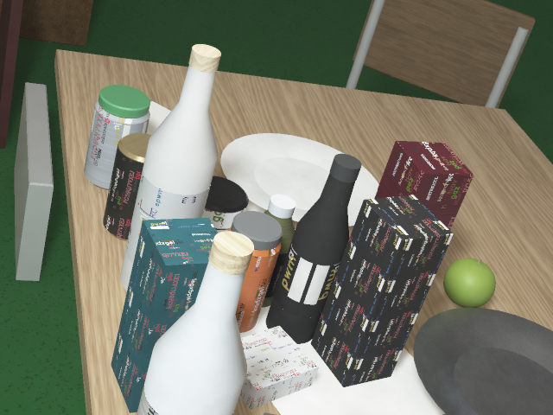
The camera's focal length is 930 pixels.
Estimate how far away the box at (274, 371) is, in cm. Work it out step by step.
Actual span ≈ 7.7 cm
Endpoints: (259, 332), (284, 395)
Span in the image = √((284 − 259)² + (395 − 332)²) = 68 px
Depth = focal length × actual span / span in the image = 930 × 7.7 / 68 = 105.3 cm
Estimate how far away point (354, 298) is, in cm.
99.6
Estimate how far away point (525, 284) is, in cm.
130.8
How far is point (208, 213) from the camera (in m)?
1.202
